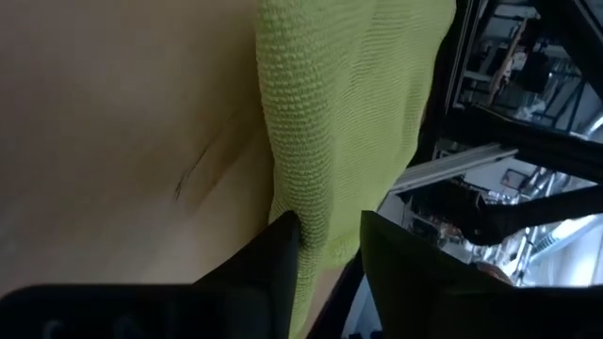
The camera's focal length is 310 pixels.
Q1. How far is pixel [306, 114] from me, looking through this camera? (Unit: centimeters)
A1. 8.7 cm

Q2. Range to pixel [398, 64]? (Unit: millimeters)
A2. 155 mm

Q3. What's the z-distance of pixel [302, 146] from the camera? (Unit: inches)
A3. 3.6 in

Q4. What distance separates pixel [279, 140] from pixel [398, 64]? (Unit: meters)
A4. 0.095 m

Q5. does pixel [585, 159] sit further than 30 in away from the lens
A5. No

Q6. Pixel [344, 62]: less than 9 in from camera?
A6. Yes

